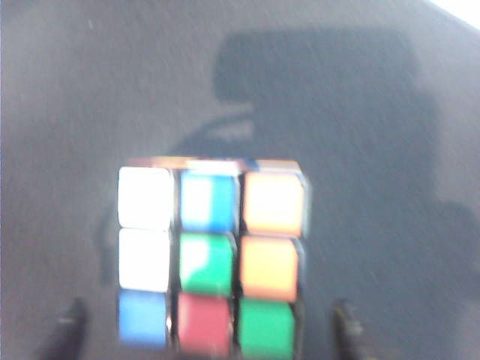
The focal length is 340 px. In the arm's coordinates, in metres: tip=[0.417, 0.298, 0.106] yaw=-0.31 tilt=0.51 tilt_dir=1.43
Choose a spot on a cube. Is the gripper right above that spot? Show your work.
Cube: at (144, 249)
Going straight down, the gripper lands at: (218, 298)
Offset right in the picture ≈ -0.024 m
Offset up in the picture ≈ 0.015 m
Picture right, in the arm's axes = (cos(yaw), sin(yaw)) = (cos(-0.31), sin(-0.31)) = (0.952, -0.305)
Picture up, in the arm's axes = (-sin(yaw), cos(yaw)) = (0.305, 0.952)
Move = offset right × picture right + offset up × picture up = -0.024 × (0.952, -0.305) + 0.015 × (0.305, 0.952) = (-0.018, 0.022) m
New position = tip + move = (0.417, 0.298) + (-0.018, 0.022) = (0.399, 0.320) m
Distance to move = √((-0.018)² + 0.022²) = 0.028 m
Lined up (within 0.02 m)? 0.028 ≥ 0.02, so no
